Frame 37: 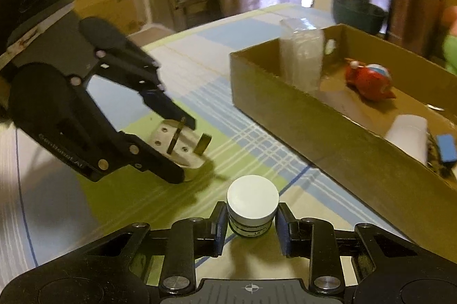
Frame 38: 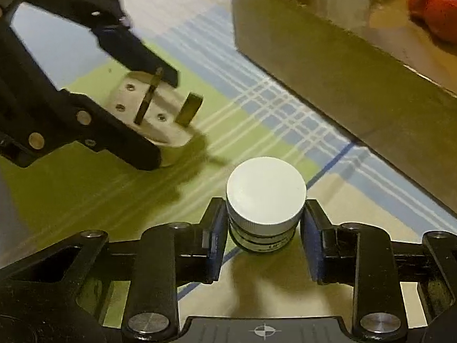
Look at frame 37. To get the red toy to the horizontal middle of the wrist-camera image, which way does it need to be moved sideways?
left
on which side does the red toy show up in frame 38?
right
